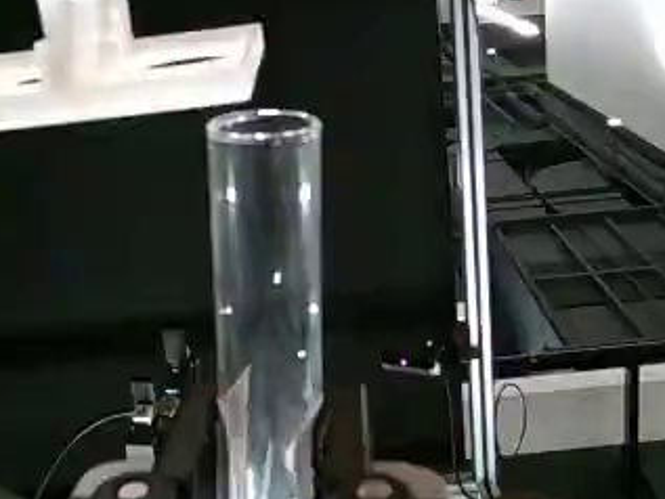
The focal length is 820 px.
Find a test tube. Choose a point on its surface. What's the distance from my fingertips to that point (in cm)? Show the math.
Where the fingertips would meet: at (279, 424), depth: about 15.6 cm
Test tube: at (261, 149), depth: about 12.9 cm
Ahead = object depth - fingertip depth = 12.9 - 15.6 = -2.7 cm
Right of the fingertips: about -0.1 cm
Down from the fingertips: about -5.2 cm
Straight-line distance = sqrt(ahead^2 + right^2 + down^2) = sqrt((-2.7)^2 + (-0.1)^2 + (-5.2)^2) = 5.9 cm
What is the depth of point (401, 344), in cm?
154.7
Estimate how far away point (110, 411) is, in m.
1.571
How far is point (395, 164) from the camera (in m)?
1.464
